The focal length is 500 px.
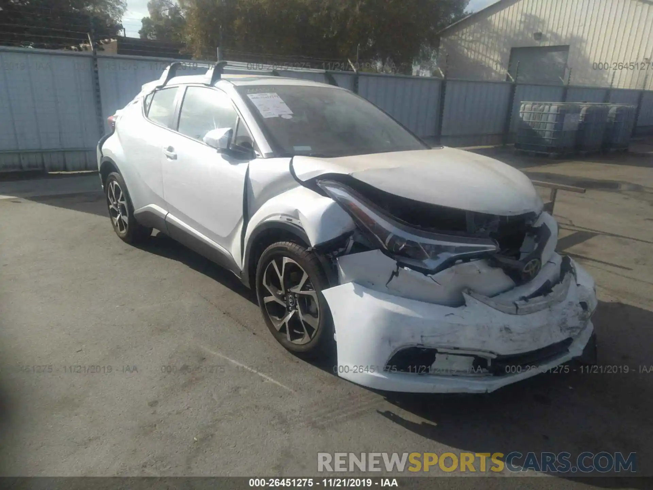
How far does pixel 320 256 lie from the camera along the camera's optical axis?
2.77 meters

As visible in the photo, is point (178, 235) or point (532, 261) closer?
point (532, 261)

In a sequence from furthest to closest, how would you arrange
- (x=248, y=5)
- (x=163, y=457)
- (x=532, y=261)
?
1. (x=248, y=5)
2. (x=532, y=261)
3. (x=163, y=457)

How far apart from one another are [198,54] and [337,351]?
2615 centimetres

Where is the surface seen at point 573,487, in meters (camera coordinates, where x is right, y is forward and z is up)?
(1.14, 2.30, -1.12)

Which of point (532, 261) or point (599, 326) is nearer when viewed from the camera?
point (532, 261)

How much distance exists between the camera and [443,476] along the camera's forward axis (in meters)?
2.34

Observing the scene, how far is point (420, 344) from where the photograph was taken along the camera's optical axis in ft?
8.00

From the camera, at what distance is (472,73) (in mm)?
28500

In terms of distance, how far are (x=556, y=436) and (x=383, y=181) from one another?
1.62m

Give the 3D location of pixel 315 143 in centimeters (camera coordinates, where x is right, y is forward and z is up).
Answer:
(-8, 350, 71)

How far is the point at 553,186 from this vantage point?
5.29 metres

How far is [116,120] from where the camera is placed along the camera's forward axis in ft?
17.0

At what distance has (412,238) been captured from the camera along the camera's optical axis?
2.56m

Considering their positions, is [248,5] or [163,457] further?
[248,5]

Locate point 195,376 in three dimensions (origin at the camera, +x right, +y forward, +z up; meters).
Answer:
(-0.79, 3.03, -0.80)

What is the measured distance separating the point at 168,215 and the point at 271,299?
1531mm

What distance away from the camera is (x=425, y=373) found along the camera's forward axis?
8.29 feet

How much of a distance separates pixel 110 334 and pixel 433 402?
2221mm

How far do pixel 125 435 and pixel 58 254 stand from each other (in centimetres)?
310

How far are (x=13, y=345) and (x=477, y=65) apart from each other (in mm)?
28832

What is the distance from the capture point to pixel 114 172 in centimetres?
511

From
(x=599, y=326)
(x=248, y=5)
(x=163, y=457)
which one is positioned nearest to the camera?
(x=163, y=457)
